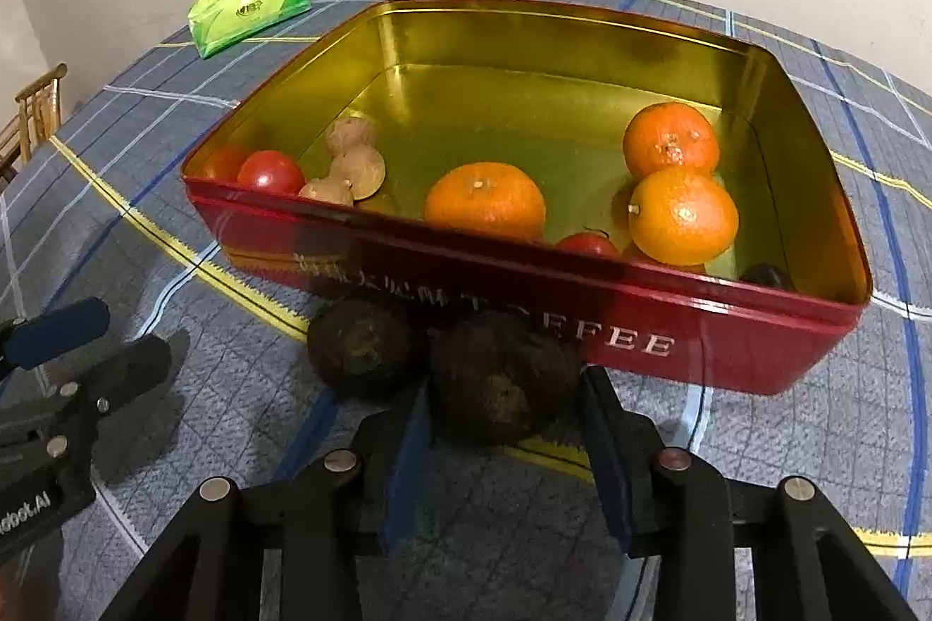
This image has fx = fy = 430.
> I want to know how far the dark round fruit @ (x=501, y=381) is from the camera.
102 mm
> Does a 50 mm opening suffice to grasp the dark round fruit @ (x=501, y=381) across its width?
yes
